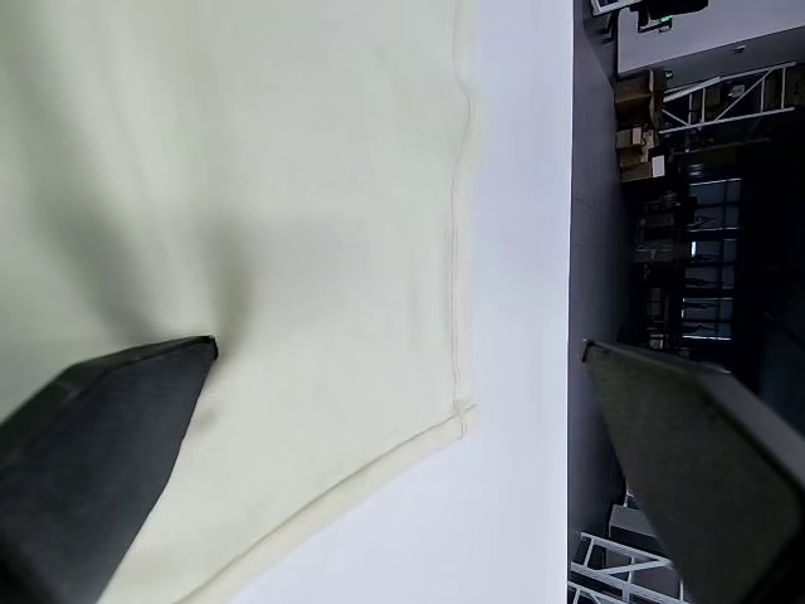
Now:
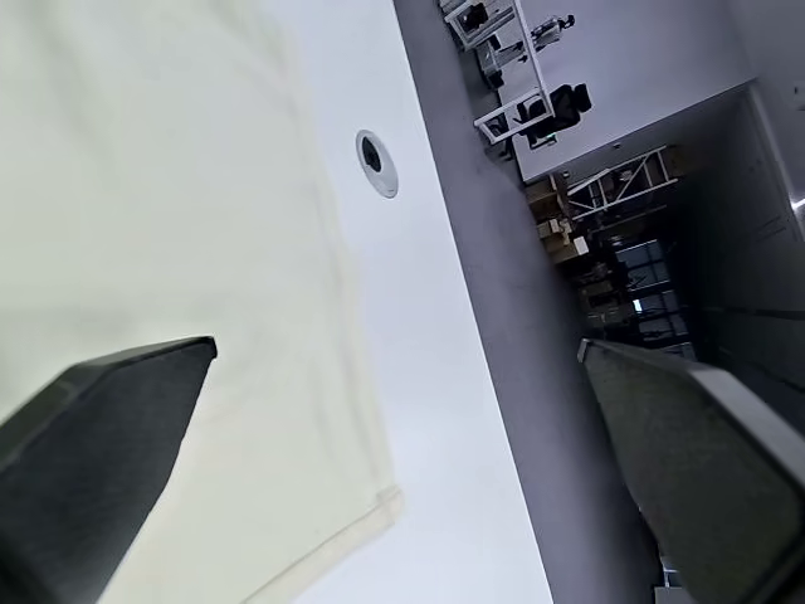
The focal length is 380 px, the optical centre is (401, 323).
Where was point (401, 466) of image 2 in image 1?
[479, 322]
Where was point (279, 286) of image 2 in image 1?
[398, 41]
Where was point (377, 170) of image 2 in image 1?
out of view
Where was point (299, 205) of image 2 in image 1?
out of view
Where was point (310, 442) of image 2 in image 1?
[404, 259]
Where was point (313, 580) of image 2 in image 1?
[389, 405]
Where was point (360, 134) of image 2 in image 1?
out of view
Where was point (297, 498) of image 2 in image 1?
[385, 316]
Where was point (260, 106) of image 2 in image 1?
out of view
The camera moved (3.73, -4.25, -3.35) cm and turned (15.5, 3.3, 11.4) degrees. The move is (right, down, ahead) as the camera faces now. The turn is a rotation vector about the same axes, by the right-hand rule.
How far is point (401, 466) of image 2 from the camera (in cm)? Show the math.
Match in image 1: (479, 322)
Lens distortion: small
With the camera's turn undone = (479, 322) rotated by (-15.5, -3.3, -11.4) degrees = (467, 412)
Shift in x = 467 - 401 = 66 px
Pixels from centre = 467 - 401 = 66 px
Depth = (focal length · move right - pixels from centre · move ahead) / shift = (380 · 3.73 - 66 · (-3.35)) / 66 = (1417.4 - (-221.1)) / 66 = 1638.5 / 66 = 24.8 cm
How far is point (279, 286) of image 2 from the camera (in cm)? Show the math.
Match in image 1: (398, 41)
Lens distortion: small
With the camera's turn undone = (398, 41) rotated by (-15.5, -3.3, -11.4) degrees = (339, 182)
Shift in y = 182 - 286 = -104 px
Pixels from centre = 182 - 323 = -141 px
Depth = (focal length · move down - pixels from centre · move ahead) / shift = (380 · (-4.25) - (-141) · (-3.35)) / (-104) = (-1615 - 472.35) / (-104) = -2087.35 / (-104) = 20.1 cm
